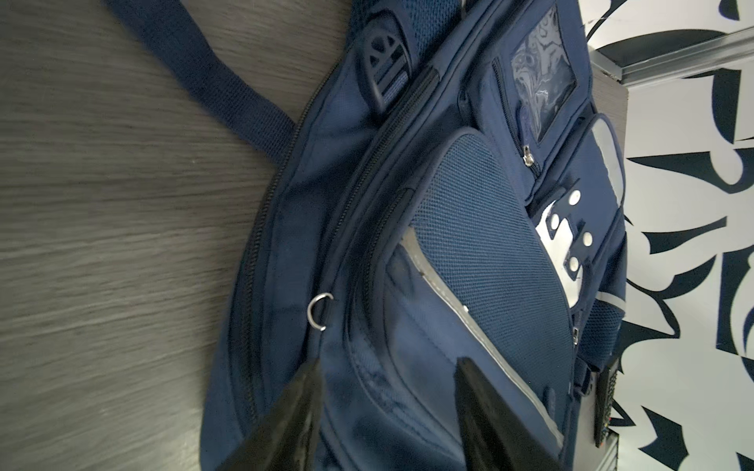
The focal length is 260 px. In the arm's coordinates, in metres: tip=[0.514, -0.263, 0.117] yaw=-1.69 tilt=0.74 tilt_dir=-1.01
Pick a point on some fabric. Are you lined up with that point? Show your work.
Fabric: at (449, 244)
Going straight down, the gripper lands at: (340, 341)
Offset right in the image ≈ 0.061 m
Offset up in the image ≈ 0.040 m
Image right, in the arm's axes = (cos(yaw), sin(yaw)) = (cos(-1.69), sin(-1.69)) = (-0.119, -0.993)
Image up, in the arm's axes = (-sin(yaw), cos(yaw)) = (0.993, -0.119)
Move = offset right · image right + offset up · image up = 0.061 · (-0.119, -0.993) + 0.040 · (0.993, -0.119) = (0.032, -0.065) m
Goal = tip + move = (0.514, -0.263) + (0.032, -0.065) = (0.546, -0.328) m
Length of the move = √(0.032² + (-0.065)²) = 0.072 m
Lined up (within 0.02 m)? 0.072 ≥ 0.02, so no
